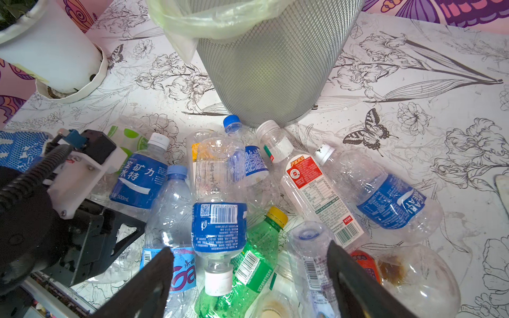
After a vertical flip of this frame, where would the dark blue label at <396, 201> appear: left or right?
right
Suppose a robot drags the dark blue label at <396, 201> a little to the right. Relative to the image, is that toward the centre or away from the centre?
away from the centre
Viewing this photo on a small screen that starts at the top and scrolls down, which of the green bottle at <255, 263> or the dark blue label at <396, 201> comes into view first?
the dark blue label
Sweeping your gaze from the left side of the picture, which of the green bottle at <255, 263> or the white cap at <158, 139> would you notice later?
the green bottle
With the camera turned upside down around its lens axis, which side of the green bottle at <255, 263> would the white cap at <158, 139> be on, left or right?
right
